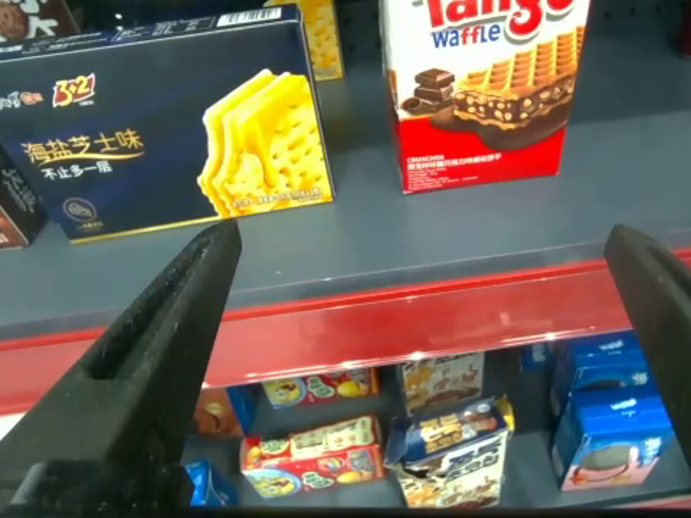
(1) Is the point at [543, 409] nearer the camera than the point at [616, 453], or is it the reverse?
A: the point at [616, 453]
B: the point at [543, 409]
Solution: A
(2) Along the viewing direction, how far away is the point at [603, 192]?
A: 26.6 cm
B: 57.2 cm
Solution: A
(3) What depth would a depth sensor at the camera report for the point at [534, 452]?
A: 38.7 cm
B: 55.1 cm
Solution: B
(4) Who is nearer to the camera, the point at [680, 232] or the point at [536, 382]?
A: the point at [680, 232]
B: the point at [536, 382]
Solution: A
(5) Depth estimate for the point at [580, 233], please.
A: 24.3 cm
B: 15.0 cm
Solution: A
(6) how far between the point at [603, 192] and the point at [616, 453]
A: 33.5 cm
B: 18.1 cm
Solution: A
